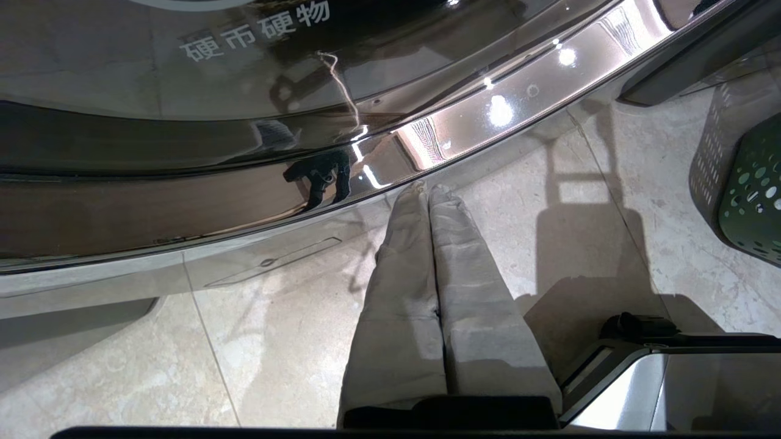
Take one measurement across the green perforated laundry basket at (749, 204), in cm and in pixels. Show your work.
True span ≈ 19.2 cm
Opposite edges: (749, 130), (749, 253)
Span in the image = 253 - 130 = 123 px
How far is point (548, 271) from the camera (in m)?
0.629
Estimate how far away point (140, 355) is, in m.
0.613
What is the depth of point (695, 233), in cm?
63.6
